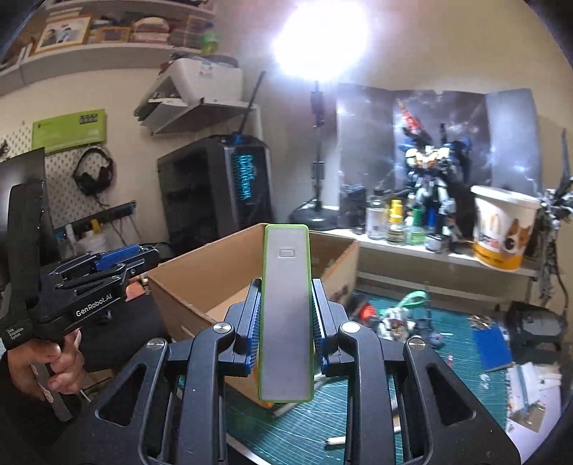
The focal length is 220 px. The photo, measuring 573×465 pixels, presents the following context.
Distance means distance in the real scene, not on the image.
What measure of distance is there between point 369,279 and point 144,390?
0.574 metres

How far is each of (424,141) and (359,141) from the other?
0.167 meters

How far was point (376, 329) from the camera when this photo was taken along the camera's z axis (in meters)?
0.338

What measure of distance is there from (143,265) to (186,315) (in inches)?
4.80

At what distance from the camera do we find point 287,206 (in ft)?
2.584

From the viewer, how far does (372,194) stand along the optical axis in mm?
470

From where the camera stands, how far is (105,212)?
0.710 m

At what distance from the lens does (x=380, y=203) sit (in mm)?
457

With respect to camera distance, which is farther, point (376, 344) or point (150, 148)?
point (150, 148)

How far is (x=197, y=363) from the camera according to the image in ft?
0.186

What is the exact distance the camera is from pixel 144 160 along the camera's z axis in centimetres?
84.4

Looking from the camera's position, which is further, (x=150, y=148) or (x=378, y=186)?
(x=150, y=148)

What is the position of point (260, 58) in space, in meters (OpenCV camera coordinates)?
(-0.090, -0.661, 0.656)

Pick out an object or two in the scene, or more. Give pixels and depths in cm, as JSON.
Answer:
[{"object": "green-edged slab", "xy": [287, 311], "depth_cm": 10.0}]

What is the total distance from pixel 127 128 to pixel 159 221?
1.599 ft

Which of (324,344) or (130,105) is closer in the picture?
(324,344)

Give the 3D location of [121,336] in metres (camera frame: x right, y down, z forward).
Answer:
(-0.375, 0.243, 0.362)

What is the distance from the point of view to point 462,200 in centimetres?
36.0
